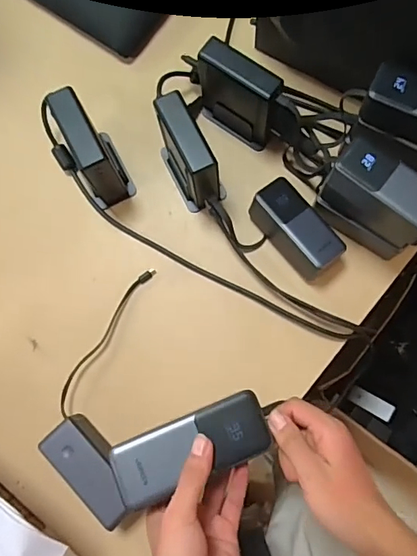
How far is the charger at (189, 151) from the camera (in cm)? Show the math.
Edge pixels: (158, 96), (212, 199)
True span ~ 14.9 cm
Span in the image = sqrt((212 - 158)**2 + (199 - 96)**2) = 116 px
Focal length ~ 460 px
Depth = focal length * true span / span in the image = 460 * 14.9 / 116 = 59.1 cm
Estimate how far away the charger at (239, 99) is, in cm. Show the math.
Edge pixels: (213, 36), (263, 148)
True span ~ 16.2 cm
Span in the image = sqrt((263 - 213)**2 + (148 - 36)**2) = 123 px
Depth = focal length * true span / span in the image = 460 * 16.2 / 123 = 60.6 cm
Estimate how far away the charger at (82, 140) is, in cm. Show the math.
Edge pixels: (45, 96), (124, 200)
True span ~ 16.7 cm
Span in the image = sqrt((124 - 45)**2 + (200 - 96)**2) = 131 px
Depth = focal length * true span / span in the image = 460 * 16.7 / 131 = 58.6 cm
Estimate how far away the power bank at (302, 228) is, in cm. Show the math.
Edge pixels: (259, 190), (330, 267)
True span ~ 13.7 cm
Span in the image = sqrt((330 - 259)**2 + (267 - 190)**2) = 105 px
Depth = focal length * true span / span in the image = 460 * 13.7 / 105 = 60.0 cm
